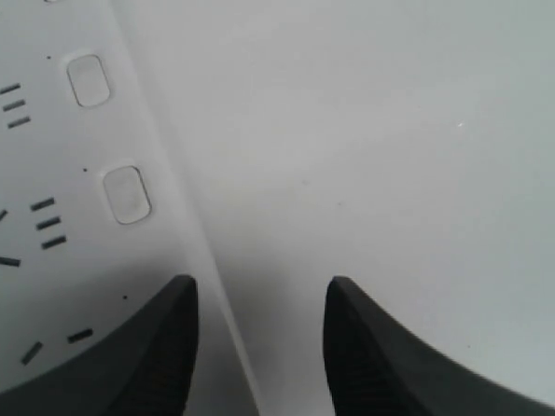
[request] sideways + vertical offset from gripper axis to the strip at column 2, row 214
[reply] Left 7.6 centimetres / up 2.3 centimetres
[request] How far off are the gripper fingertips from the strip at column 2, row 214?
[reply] Approximately 8.4 centimetres
